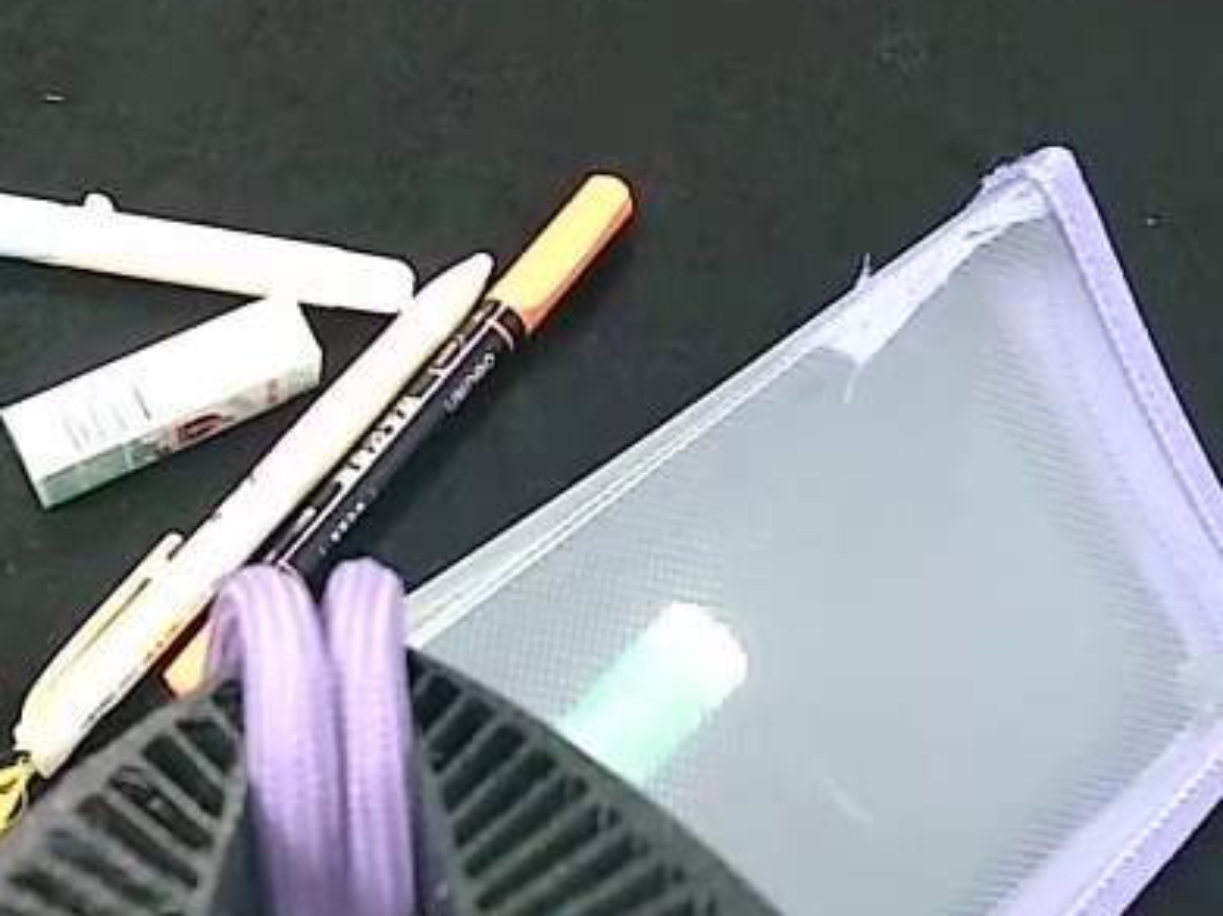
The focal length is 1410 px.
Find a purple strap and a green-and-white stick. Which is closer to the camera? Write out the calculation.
Purple strap: pixel (317, 820), depth ≈ 11.9 cm
Green-and-white stick: pixel (645, 692), depth ≈ 27.2 cm
Depths: 11.9 < 27.2
Closer to the camera: purple strap
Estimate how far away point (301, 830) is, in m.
0.118
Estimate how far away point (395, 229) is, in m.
0.302
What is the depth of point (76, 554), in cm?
27.3
